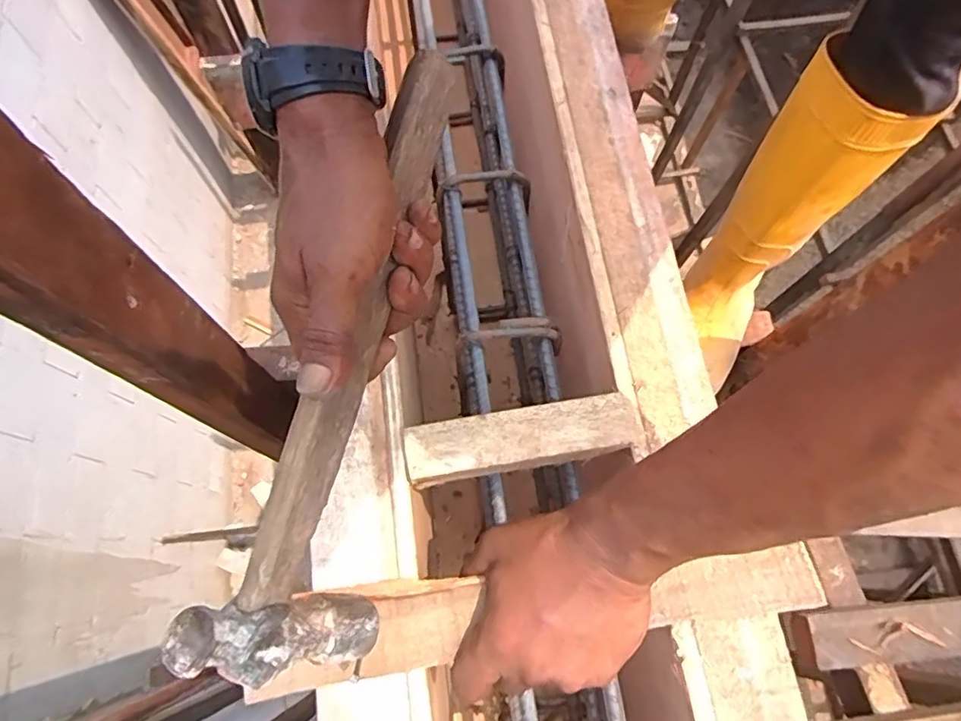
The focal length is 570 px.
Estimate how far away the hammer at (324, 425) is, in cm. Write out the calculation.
Edges: (441, 52), (176, 678)
Actual size across the line of sight ≈ 33.4 cm
Size in the image = √((441 - 176)² + (678 - 52)²) = 680 px
Depth = focal length × actual size / size in the image = 570 × 33.4 / 680 = 28.0 cm
